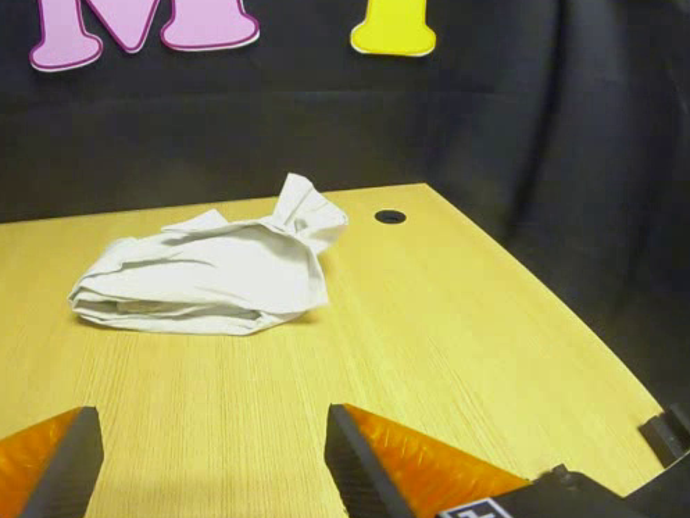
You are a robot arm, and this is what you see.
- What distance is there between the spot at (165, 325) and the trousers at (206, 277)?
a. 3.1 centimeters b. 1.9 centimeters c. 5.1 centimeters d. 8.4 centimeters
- d.
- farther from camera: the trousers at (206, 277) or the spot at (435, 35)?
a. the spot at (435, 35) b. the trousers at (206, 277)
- a.
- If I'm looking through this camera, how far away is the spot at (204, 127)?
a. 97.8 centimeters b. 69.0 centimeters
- b.
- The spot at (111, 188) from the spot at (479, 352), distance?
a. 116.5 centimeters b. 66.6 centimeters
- b.
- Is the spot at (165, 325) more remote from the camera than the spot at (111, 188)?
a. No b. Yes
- a.
